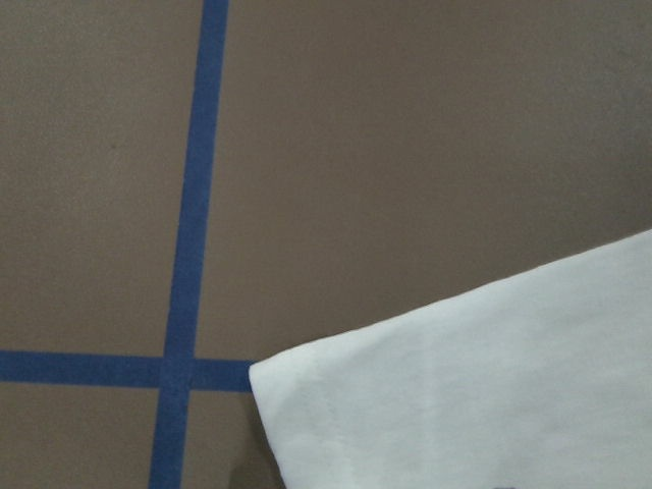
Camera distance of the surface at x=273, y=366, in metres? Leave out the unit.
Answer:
0.15
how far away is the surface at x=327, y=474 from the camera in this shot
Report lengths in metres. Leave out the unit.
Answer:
0.14
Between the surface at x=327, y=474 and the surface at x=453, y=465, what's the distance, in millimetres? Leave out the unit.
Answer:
39
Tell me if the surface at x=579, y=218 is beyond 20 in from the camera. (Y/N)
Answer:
N.
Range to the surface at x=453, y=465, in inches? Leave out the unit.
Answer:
6
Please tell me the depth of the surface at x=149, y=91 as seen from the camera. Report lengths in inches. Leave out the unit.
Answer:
7
